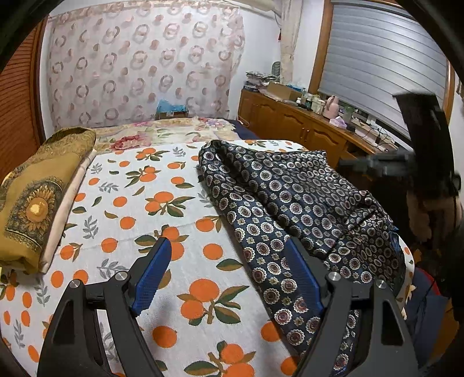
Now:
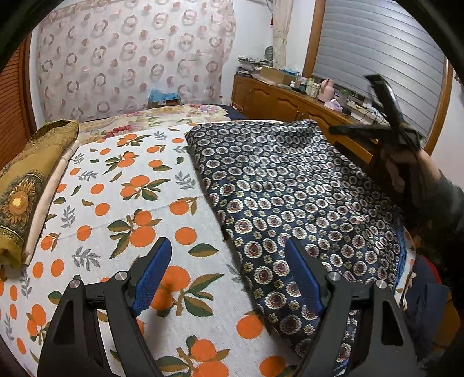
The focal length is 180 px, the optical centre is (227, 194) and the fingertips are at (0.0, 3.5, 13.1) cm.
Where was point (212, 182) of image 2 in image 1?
[229, 202]
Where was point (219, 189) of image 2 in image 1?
[237, 208]
